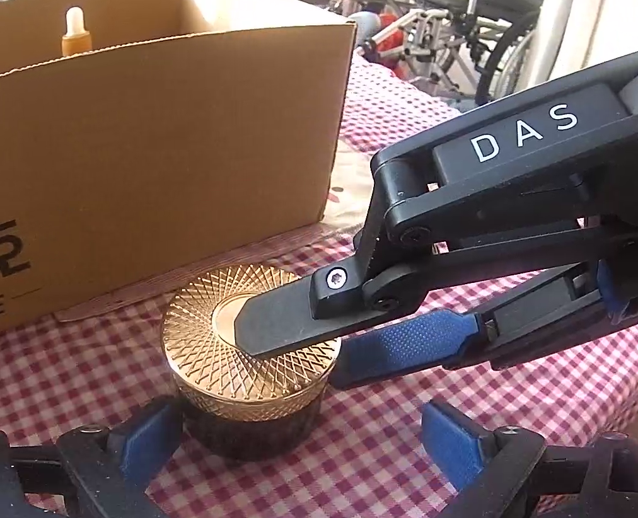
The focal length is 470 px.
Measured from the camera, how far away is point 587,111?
0.072 metres

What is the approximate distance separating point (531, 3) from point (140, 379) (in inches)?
56.97

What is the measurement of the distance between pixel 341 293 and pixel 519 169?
0.178ft

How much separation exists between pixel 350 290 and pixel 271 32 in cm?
11.7

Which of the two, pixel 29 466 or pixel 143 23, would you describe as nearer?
pixel 29 466

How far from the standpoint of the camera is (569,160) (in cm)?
7.0

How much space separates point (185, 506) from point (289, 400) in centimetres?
5.6

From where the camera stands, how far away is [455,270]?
4.05 inches

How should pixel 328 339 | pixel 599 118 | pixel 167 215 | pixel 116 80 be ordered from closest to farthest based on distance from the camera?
pixel 599 118 < pixel 328 339 < pixel 116 80 < pixel 167 215

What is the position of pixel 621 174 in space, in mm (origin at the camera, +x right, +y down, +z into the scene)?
(56, -17, 74)

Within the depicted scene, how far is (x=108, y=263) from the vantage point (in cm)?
19.5

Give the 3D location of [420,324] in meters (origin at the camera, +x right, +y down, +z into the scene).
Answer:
(0.036, 0.023, 0.162)

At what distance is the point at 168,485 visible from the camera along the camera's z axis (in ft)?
0.461

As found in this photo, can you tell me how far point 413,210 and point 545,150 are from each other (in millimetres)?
26

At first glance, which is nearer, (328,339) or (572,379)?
(328,339)

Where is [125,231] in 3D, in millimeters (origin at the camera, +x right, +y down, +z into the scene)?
(-83, -13, 191)

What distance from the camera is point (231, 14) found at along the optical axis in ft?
0.868

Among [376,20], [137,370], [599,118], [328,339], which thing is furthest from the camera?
[376,20]

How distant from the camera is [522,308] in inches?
5.86

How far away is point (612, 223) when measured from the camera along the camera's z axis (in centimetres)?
9.8

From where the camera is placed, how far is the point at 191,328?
0.137 m

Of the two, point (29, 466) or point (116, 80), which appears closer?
point (29, 466)

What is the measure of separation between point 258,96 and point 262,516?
0.528ft
